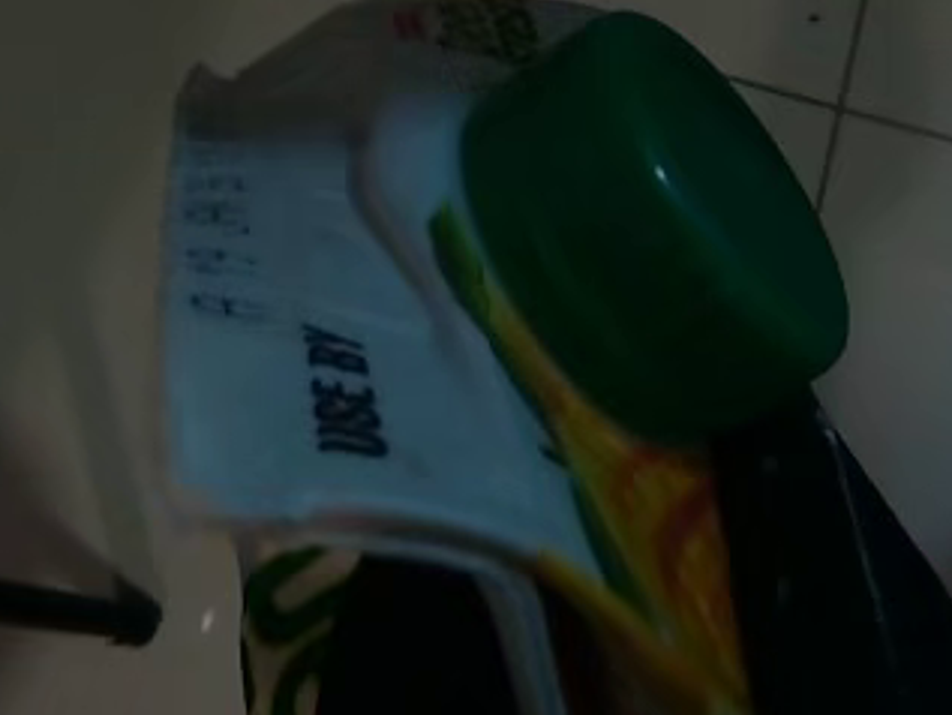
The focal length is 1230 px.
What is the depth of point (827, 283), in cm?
7.5
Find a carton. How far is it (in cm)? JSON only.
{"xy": [482, 422], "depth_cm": 6.3}
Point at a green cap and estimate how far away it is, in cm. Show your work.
Location: (650, 223)
Edge pixels: (537, 58), (768, 413)
Apparent span = sqrt((768 - 537)^2 + (413 - 58)^2) = 424 px
Actual span: about 2.5 cm
Distance from the camera = focal length * actual span / apparent span = 1230 * 2.5 / 424 = 7.3 cm
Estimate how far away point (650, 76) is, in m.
0.071
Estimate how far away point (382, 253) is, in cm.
6.9
